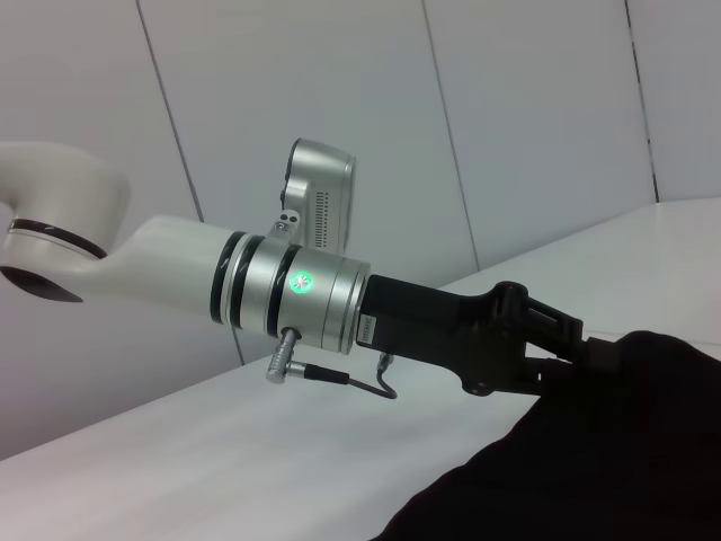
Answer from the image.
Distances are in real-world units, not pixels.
est. distance the point at (186,498) to the point at (52,450):
258 mm.
depth of the point at (358,249):
947 mm.
range to the point at (196,462):
554 mm.
camera-to-point at (68,446) distance:
673 mm.
measured depth of the point at (186,498):
492 mm.
the point at (522,111) compared to the point at (52,450), nearer:
The point at (52,450).
